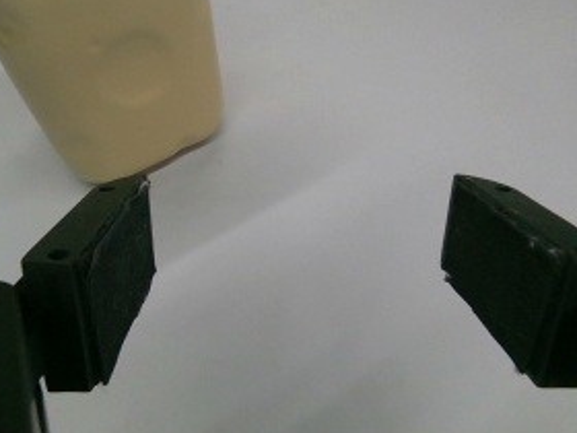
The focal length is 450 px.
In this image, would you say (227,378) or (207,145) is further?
(207,145)

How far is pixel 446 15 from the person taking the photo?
293mm

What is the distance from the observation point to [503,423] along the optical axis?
0.158m

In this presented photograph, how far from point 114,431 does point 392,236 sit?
13.3cm

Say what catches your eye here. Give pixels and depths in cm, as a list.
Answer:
- cream cup (91, 60): 15.7 cm

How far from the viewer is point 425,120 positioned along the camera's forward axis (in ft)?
0.783

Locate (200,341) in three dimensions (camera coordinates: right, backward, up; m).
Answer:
(-0.034, -0.172, -0.048)

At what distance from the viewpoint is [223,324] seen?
6.92 inches

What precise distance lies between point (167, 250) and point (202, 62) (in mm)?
83

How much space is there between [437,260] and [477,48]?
6.10 inches

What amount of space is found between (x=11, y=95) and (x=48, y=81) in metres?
0.124

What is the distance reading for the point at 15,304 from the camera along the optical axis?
66 millimetres

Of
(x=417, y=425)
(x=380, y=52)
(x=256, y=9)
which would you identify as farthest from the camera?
(x=256, y=9)

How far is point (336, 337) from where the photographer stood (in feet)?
0.571

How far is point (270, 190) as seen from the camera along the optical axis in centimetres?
21.3

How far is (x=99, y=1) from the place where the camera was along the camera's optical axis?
144mm

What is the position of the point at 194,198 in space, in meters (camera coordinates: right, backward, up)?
(-0.045, -0.209, 0.008)

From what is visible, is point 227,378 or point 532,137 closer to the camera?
point 227,378
